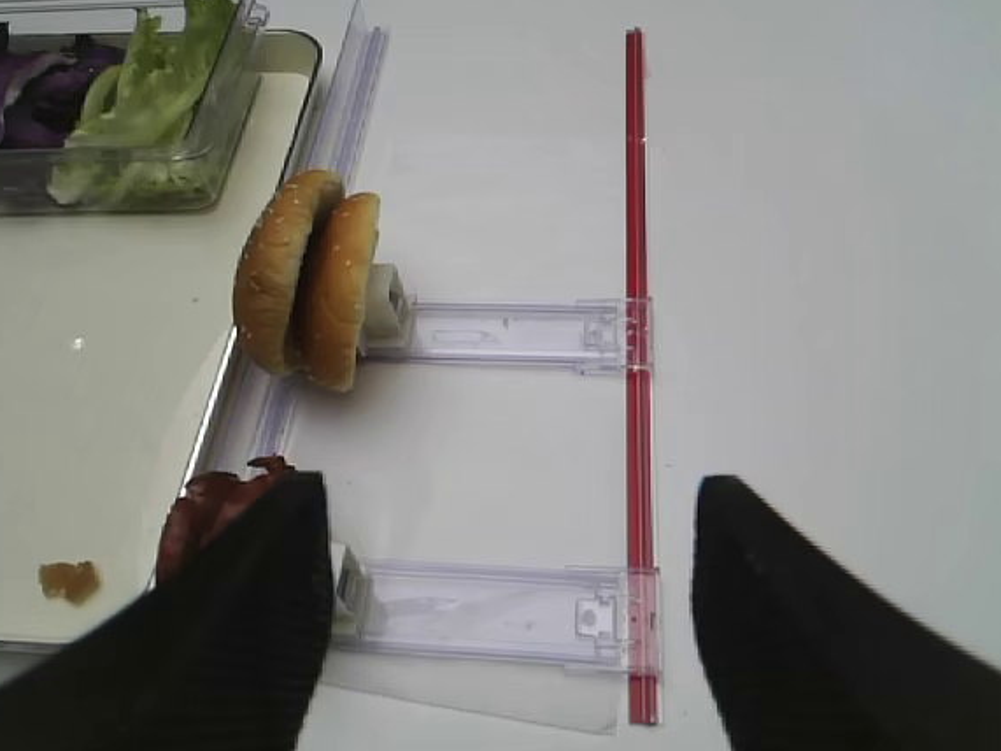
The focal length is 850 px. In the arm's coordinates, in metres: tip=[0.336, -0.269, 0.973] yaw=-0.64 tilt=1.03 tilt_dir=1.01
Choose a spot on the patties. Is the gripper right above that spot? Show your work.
Patties: pixel (212, 514)
Where the gripper would land: below the picture
Offset right in the picture ≈ -0.125 m
Offset up in the picture ≈ 0.075 m
Picture right, in the arm's axes = (cos(yaw), sin(yaw)) = (cos(-0.64), sin(-0.64)) = (0.802, -0.597)
Picture up, in the arm's axes = (-sin(yaw), cos(yaw)) = (0.597, 0.802)
Move = offset right × picture right + offset up × picture up = -0.125 × (0.802, -0.597) + 0.075 × (0.597, 0.802) = (-0.055, 0.135) m
New position = tip + move = (0.336, -0.269) + (-0.055, 0.135) = (0.281, -0.134) m
Length of the move = √((-0.055)² + 0.135²) = 0.146 m
Lined up (within 0.02 m)? 0.146 ≥ 0.02, so no
